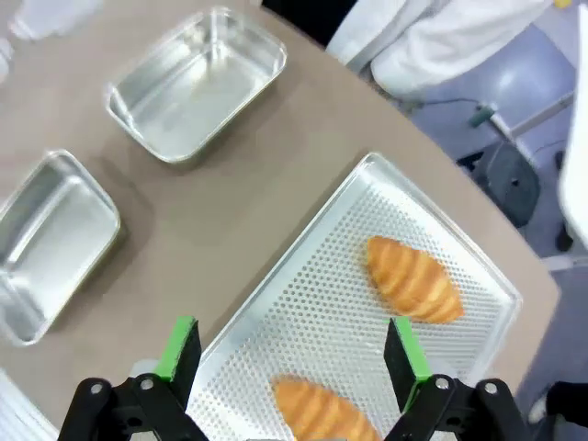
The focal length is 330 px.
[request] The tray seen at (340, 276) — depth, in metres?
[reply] About 0.363 m
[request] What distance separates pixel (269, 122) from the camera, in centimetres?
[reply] About 37.9 cm
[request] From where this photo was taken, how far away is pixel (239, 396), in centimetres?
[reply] About 32.1 cm
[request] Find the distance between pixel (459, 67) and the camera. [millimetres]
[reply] About 422 mm
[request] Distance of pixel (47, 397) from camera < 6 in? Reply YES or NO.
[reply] NO
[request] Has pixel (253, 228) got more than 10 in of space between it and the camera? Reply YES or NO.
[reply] YES
